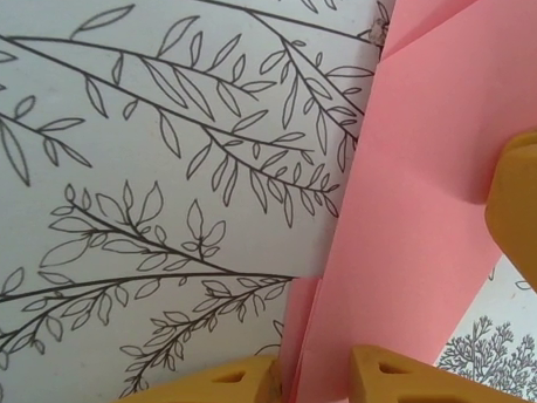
The side-to-side move that centers the gripper on the pink paper at pixel (528, 57) is 4.5 cm to the right.
Only counting the approach direction, the pink paper at pixel (528, 57) is forward of the fingertip plane by 2.9 cm.
In my own camera frame, to point at the pink paper at pixel (528, 57) I have to go up.
